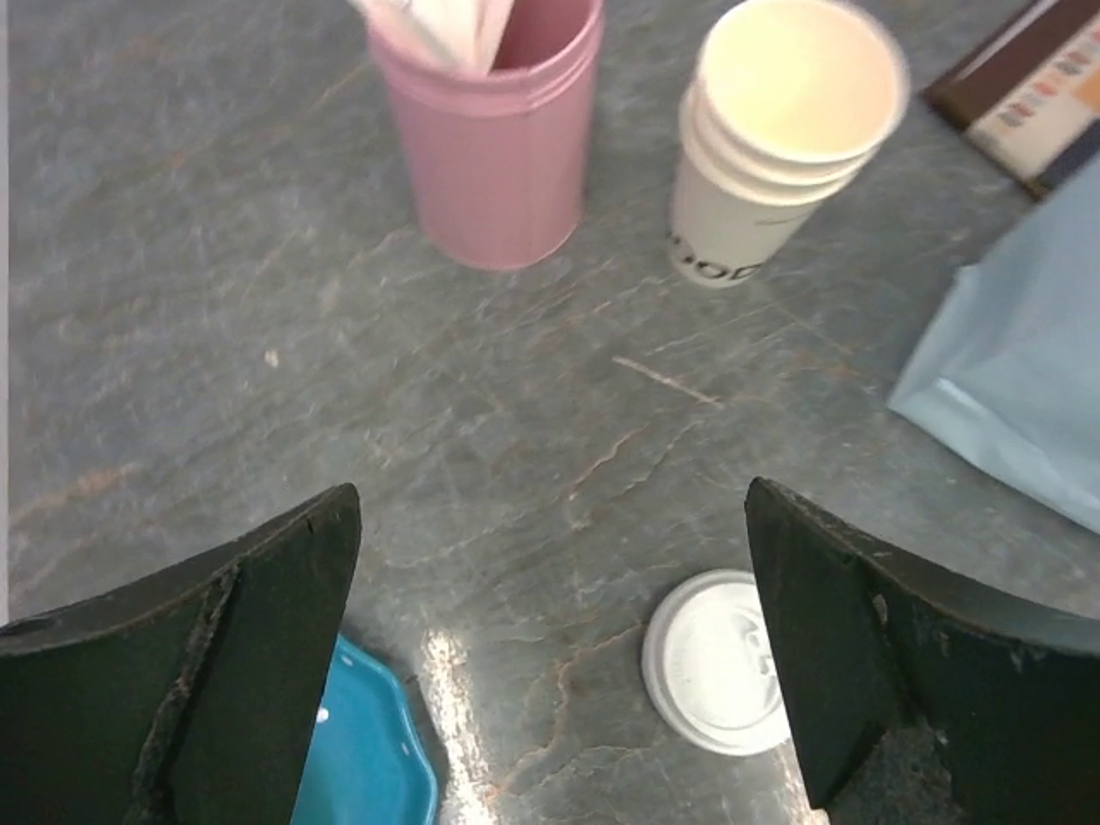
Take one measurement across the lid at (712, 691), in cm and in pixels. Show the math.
Real size ≈ 8.4 cm
Opposite edges: (688, 582), (727, 753)
Size in the image = √((727 − 688)² + (753 − 582)²) = 175 px
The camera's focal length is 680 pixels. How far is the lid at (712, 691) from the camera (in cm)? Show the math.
Depth = focal length × real size / size in the image = 680 × 8.4 / 175 = 32.6 cm
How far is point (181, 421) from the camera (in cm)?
38.1
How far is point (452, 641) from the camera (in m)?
0.353
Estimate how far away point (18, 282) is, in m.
0.402
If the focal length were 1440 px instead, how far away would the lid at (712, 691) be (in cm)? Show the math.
Depth = focal length × real size / size in the image = 1440 × 8.4 / 175 = 69.1 cm
